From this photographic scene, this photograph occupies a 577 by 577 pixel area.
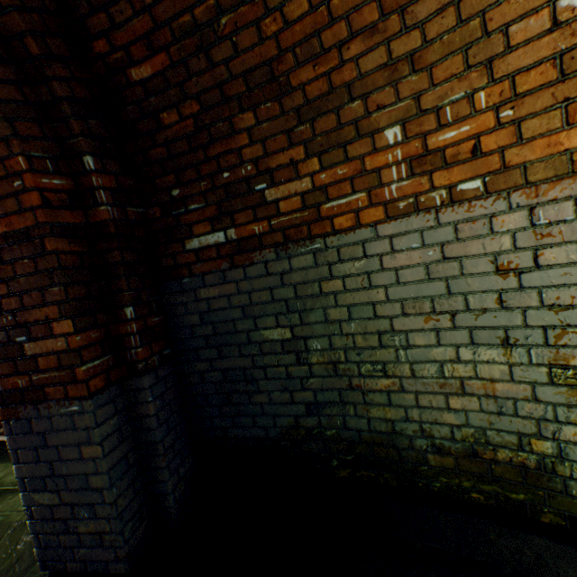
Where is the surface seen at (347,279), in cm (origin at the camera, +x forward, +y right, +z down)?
(178, 36, -6)

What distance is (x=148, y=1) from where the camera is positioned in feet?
5.32

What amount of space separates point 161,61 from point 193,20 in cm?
31

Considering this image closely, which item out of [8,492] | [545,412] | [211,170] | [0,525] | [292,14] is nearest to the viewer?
[545,412]

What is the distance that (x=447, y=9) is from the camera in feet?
4.15

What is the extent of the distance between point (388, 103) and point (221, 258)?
137 cm

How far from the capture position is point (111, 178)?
1.88m

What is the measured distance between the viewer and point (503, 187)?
1.32m

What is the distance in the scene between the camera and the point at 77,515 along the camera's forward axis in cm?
175

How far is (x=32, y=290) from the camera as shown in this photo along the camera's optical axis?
1.66 meters

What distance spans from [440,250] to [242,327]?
1364mm

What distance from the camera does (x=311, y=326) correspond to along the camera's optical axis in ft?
6.32

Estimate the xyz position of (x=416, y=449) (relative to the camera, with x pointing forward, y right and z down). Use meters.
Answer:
(1.75, 0.77, 0.97)

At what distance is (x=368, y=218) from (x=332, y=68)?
0.81 meters

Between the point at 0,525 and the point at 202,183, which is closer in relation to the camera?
the point at 202,183

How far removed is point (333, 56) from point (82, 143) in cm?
152

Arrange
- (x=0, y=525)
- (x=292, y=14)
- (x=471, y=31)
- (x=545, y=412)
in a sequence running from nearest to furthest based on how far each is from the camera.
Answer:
(x=471, y=31), (x=545, y=412), (x=292, y=14), (x=0, y=525)

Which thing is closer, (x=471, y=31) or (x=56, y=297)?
(x=471, y=31)

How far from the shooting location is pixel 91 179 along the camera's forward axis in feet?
5.82

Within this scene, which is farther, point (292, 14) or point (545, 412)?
point (292, 14)

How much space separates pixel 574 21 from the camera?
1.08 m

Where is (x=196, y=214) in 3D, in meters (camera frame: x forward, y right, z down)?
(2.07, -0.66, -0.53)

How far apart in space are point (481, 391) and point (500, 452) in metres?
0.33
